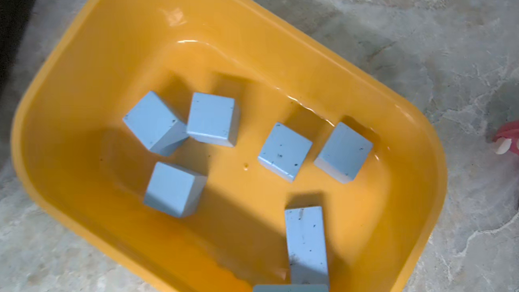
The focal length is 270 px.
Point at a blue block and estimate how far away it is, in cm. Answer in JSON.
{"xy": [151, 121], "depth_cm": 18.8}
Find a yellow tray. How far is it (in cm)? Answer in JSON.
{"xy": [167, 32], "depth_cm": 21.6}
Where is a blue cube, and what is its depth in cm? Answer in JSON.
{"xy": [215, 112], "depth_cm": 18.9}
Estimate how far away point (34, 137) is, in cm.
16.7
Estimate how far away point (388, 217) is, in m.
0.196
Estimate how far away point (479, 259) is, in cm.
22.2
